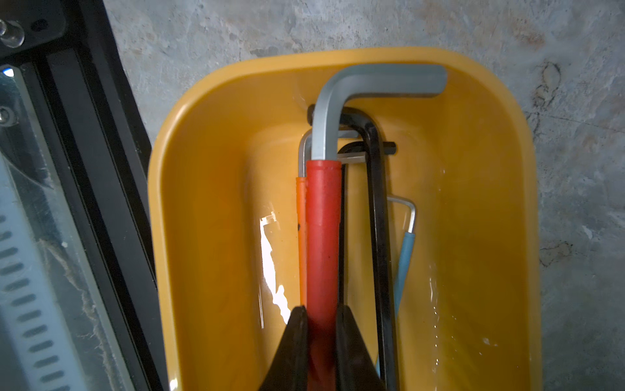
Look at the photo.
In the actual world, the spot at 419,84 is how far from the spot at 571,72?
approx. 15.4cm
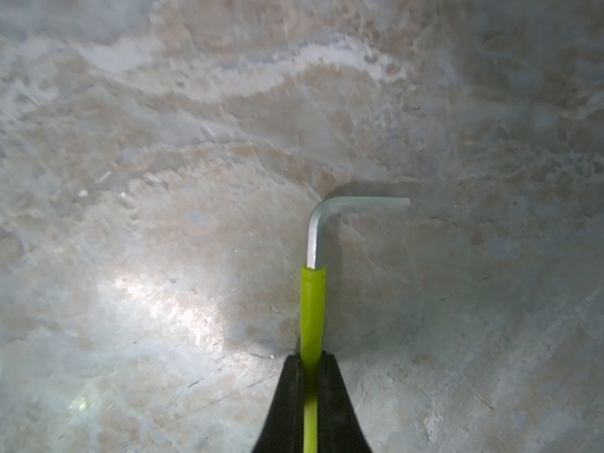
In the actual world, the spot at 228,328 is how far from the spot at 581,433?
approx. 17.7cm
